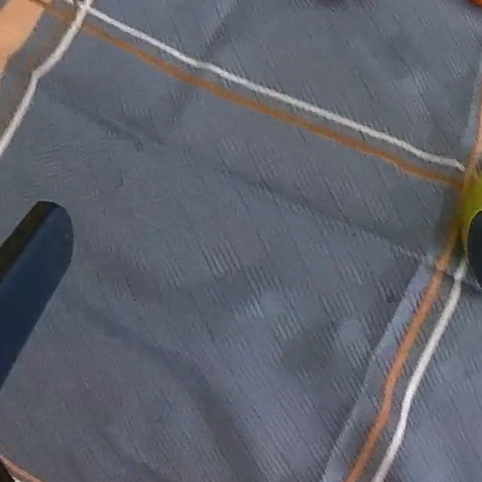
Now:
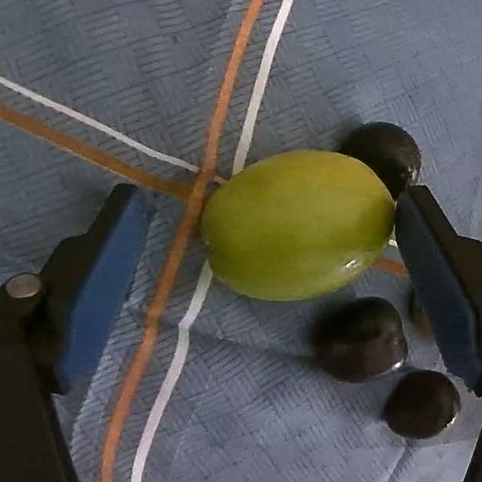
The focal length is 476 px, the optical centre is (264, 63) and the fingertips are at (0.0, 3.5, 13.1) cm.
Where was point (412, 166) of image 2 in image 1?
out of view
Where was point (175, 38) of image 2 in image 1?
[447, 89]
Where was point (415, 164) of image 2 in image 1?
out of view
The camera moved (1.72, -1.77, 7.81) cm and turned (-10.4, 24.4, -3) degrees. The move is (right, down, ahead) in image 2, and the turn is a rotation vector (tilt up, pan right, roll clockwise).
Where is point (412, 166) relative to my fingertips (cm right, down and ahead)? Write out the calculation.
Match in image 1: out of view, so can't triangulate
Depth by eye ≈ 13.4 cm
Right of the camera ≈ 4.4 cm
Down from the camera ≈ 3.1 cm
From the fingertips = (right, down, depth) - fingertips = (4.4, 3.1, 13.4) - (0.0, 3.5, 13.1) = (4.4, -0.4, 0.3) cm
Between the fingers? maybe
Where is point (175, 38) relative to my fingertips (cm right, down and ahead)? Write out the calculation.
Match in image 1: (447, 89)
Lens distortion: too large to triangulate
Depth by eye ≈ 13.4 cm
Right of the camera = (x - centre x) * depth / focal length = (175 - 264) * 13.4 / 476 = -2.5 cm
Down from the camera = (y - centre y) * depth / focal length = (38 - 63) * 13.4 / 476 = -0.7 cm
From the fingertips = (right, down, depth) - fingertips = (-2.5, -0.7, 13.4) - (0.0, 3.5, 13.1) = (-2.5, -4.2, 0.3) cm
Between the fingers? no
